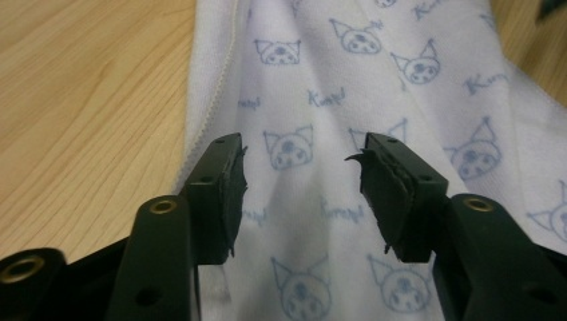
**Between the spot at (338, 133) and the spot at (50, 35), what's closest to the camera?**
the spot at (338, 133)

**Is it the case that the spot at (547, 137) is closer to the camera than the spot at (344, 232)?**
no

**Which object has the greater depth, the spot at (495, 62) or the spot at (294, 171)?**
the spot at (495, 62)

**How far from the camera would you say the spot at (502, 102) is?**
13.9 cm

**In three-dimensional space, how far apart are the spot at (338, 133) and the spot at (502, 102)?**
8.0 cm

